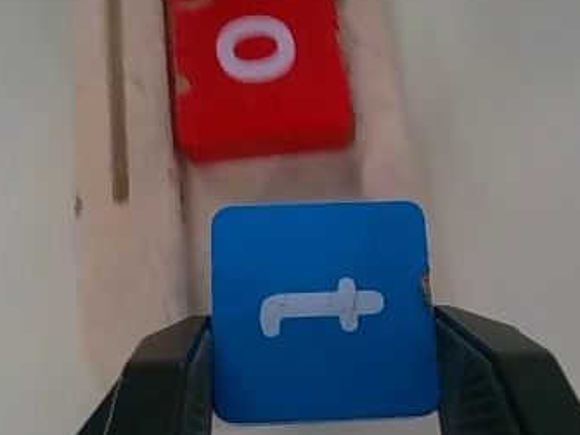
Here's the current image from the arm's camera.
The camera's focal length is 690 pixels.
direct distance the surface at [362, 129]–the surface at [116, 189]:
5 centimeters
depth at the surface at [362, 129]:
13 centimeters
the surface at [208, 73] depth (from camera):
12 centimeters
less depth (the surface at [239, 125] vs the surface at [279, 342]):
The surface at [279, 342]
depth reading for the surface at [149, 288]:
12 centimeters
nearer the camera, the surface at [116, 189] or the surface at [444, 357]:
The surface at [444, 357]
